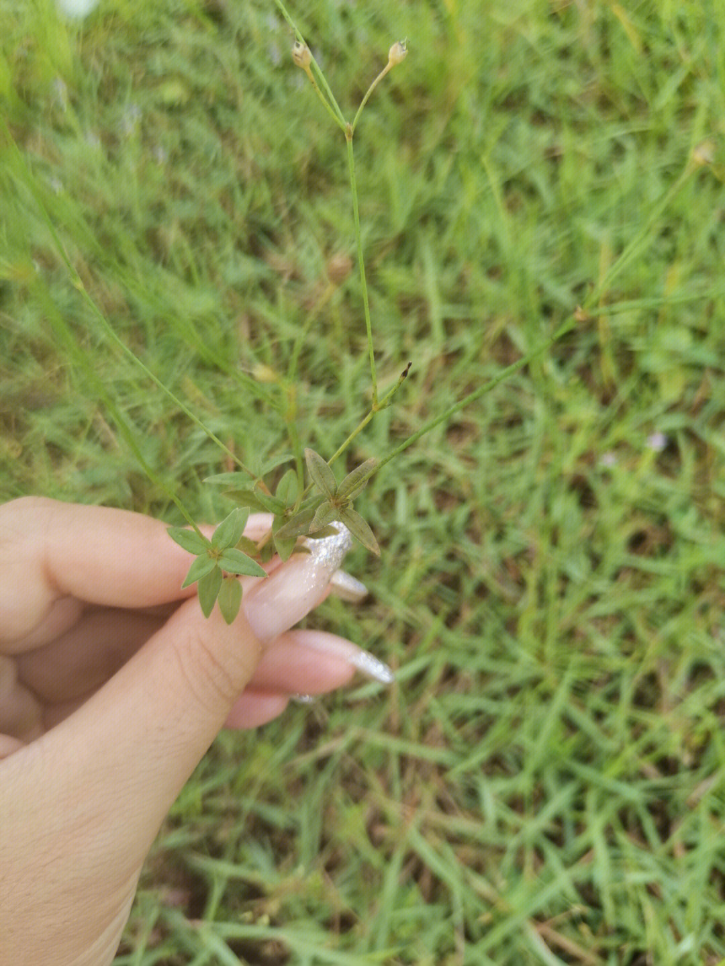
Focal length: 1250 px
Prompt: Give me the range from the camera to the small green plant at pixel x=290, y=493. (Unit: centimeters)
Response: around 21.8 cm

